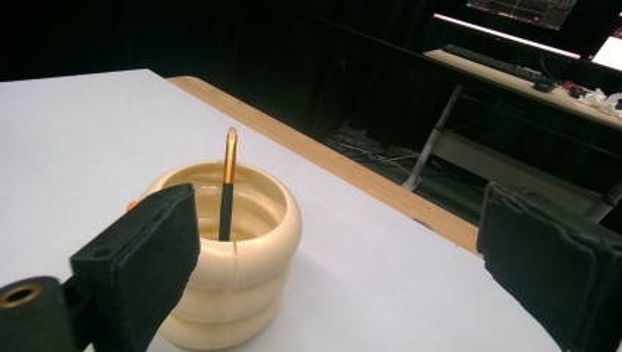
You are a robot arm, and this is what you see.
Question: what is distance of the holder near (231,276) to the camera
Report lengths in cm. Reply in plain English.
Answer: The range from the camera to the holder near (231,276) is 17.3cm.

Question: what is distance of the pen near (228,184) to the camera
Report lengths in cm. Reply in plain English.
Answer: The range from the camera to the pen near (228,184) is 20.1cm.

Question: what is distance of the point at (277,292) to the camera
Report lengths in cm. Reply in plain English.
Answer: The range from the camera to the point at (277,292) is 21.3cm.

